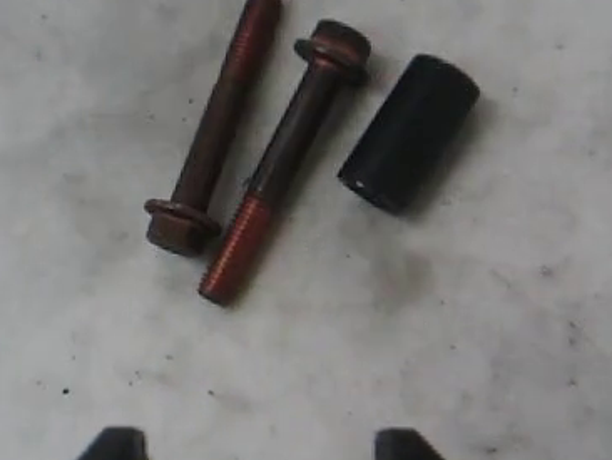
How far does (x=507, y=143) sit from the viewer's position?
0.20 m

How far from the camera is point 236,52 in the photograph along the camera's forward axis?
0.22m

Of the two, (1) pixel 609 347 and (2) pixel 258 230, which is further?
(2) pixel 258 230

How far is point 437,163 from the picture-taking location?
0.20 meters

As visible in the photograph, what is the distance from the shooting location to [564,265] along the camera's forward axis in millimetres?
184

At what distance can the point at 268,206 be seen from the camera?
20.3cm

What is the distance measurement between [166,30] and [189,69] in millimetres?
16

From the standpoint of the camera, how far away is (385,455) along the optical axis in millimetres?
108

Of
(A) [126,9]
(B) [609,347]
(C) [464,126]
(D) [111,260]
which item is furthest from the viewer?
(A) [126,9]

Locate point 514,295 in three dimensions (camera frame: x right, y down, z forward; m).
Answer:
(0.046, 0.015, 0.185)

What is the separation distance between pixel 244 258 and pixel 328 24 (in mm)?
62

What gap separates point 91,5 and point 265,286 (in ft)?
0.36

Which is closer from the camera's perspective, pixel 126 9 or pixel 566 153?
pixel 566 153

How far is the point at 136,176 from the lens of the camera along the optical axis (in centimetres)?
22.8

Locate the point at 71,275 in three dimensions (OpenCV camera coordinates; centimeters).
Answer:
(-6.6, 1.3, 22.6)

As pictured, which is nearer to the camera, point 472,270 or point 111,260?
point 472,270

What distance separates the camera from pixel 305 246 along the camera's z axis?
20.5cm

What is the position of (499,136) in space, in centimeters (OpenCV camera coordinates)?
(4.5, -2.2, 19.7)

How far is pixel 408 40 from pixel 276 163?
47 millimetres

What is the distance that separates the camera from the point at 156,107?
23.3 cm

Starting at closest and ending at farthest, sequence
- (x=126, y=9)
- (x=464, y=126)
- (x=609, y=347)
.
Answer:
(x=609, y=347)
(x=464, y=126)
(x=126, y=9)

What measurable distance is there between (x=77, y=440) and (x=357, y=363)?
77 mm
